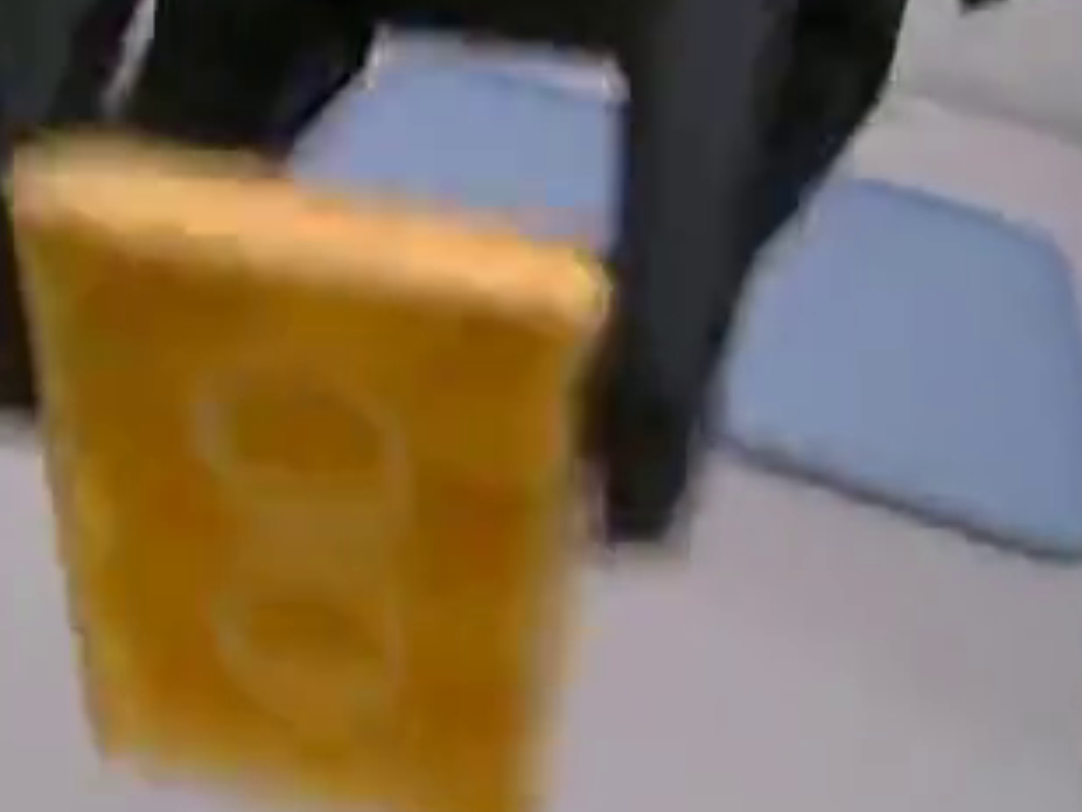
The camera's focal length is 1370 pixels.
**Determine the physical width of the yellow block.
a) 6.4 cm
b) 3.1 cm**
b

**What's the range from the camera to the yellow block?
a) 23.8 cm
b) 13.6 cm
c) 4.4 cm
d) 7.7 cm**
d

